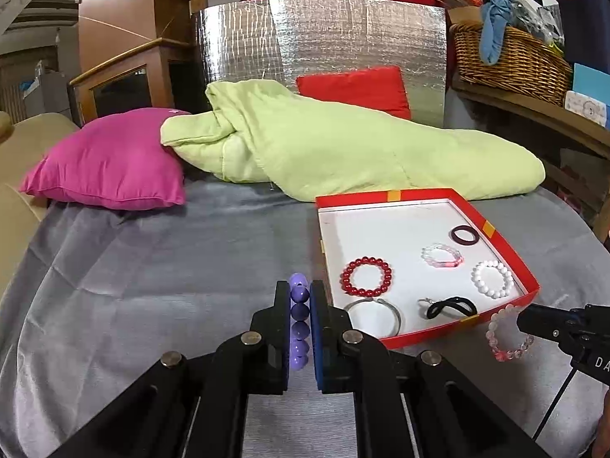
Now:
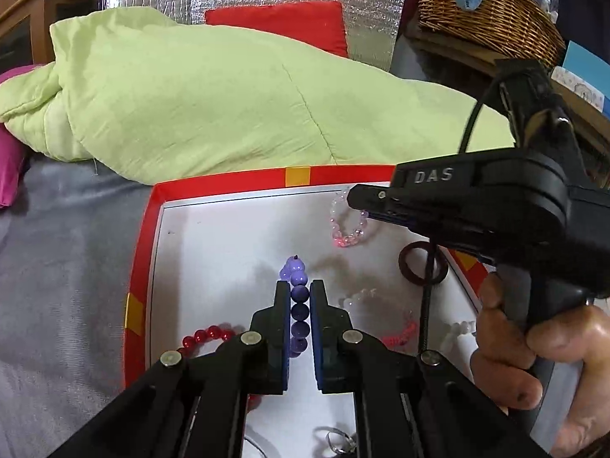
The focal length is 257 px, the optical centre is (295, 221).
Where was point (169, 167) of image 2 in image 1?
[318, 189]
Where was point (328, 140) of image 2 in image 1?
[408, 175]
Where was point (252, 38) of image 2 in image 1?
[360, 114]
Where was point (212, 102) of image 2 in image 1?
[345, 153]
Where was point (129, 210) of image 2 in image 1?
[291, 214]
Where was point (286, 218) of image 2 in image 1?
[390, 216]
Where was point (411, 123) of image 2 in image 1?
[454, 161]
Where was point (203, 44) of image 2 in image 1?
[334, 118]
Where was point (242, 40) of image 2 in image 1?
[355, 116]
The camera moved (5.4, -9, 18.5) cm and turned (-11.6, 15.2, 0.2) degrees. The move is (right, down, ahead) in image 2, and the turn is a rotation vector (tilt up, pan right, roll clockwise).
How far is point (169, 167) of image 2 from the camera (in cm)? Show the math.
Same point in image 1: (318, 189)
Lens distortion: too large to triangulate
Depth by eye ≈ 24.0 cm
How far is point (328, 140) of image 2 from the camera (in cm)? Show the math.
Same point in image 1: (408, 175)
Lens distortion: too large to triangulate
Depth by eye ≈ 26.6 cm
